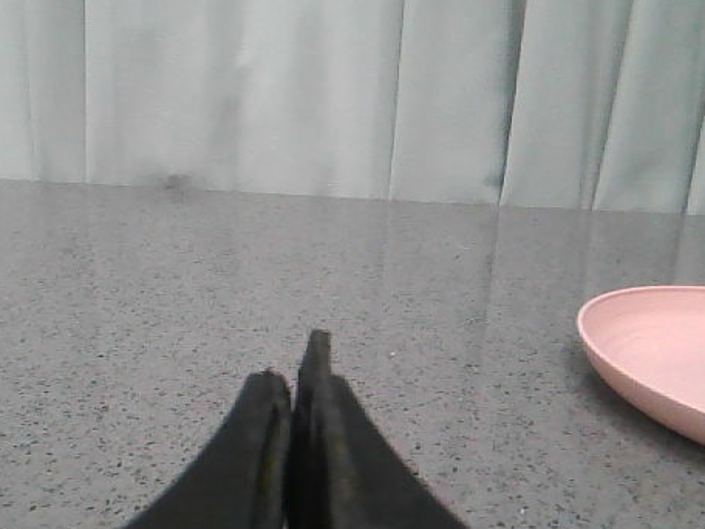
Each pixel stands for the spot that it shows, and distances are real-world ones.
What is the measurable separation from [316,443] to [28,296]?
428mm

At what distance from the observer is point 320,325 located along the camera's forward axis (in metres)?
0.461

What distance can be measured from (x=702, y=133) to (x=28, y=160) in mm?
695

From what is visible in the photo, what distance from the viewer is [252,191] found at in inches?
31.53

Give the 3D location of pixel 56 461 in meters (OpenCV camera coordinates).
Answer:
(-0.120, 0.080, 0.303)

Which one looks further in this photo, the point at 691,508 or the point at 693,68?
the point at 693,68

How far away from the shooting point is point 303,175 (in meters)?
0.795

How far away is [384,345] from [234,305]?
10.8 cm

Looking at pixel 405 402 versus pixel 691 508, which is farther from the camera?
pixel 405 402

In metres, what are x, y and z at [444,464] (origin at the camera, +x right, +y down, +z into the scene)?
(0.038, 0.083, 0.321)

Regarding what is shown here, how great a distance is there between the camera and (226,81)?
761 millimetres

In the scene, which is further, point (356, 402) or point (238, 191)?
point (238, 191)

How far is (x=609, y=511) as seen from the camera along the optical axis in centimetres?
30.0

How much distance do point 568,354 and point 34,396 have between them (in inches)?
11.31

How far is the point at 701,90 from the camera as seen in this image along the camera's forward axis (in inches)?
31.08

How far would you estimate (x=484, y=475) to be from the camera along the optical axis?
0.316 meters

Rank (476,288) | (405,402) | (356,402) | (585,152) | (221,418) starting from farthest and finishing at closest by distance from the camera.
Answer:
1. (585,152)
2. (476,288)
3. (405,402)
4. (221,418)
5. (356,402)

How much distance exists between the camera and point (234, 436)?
0.320 feet

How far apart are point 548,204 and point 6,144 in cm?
56.9

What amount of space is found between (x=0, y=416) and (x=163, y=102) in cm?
49.2

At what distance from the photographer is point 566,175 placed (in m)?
0.800

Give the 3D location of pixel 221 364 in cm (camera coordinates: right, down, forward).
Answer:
(-6.9, 5.3, 40.0)

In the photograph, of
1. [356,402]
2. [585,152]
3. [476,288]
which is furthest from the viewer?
[585,152]
